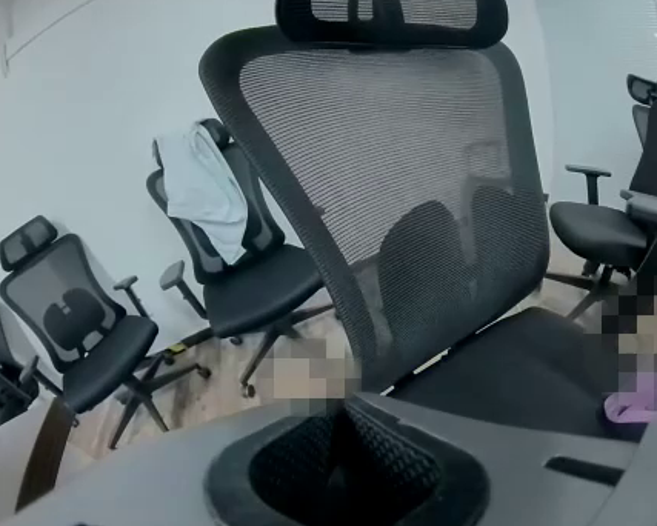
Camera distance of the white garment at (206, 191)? 93.8cm.
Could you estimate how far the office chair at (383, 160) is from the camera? 26.5cm.
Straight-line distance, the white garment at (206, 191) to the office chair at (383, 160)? 91.8cm.
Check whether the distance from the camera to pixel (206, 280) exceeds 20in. Yes.
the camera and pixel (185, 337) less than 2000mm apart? Yes.
